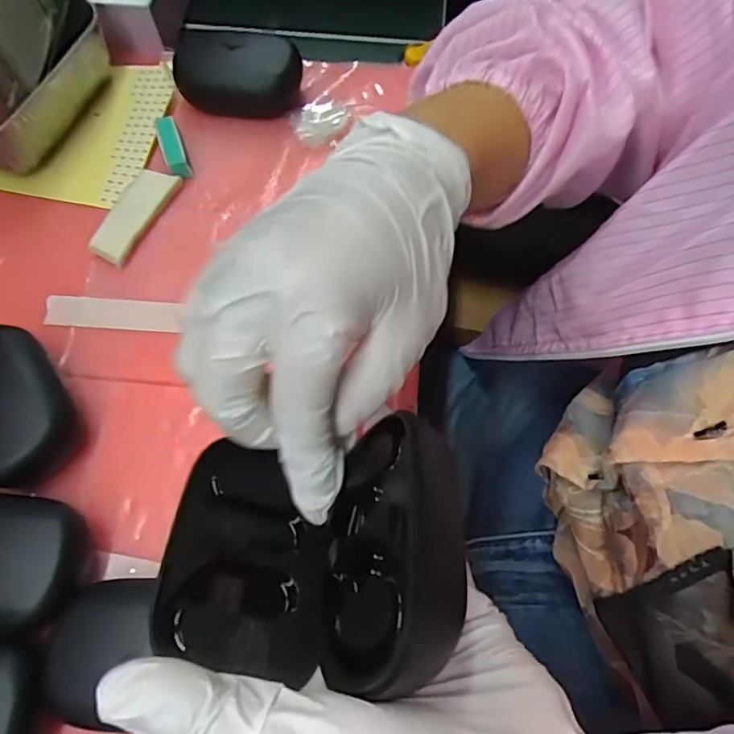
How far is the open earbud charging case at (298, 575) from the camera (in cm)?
17.3
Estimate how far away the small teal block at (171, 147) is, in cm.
34.6
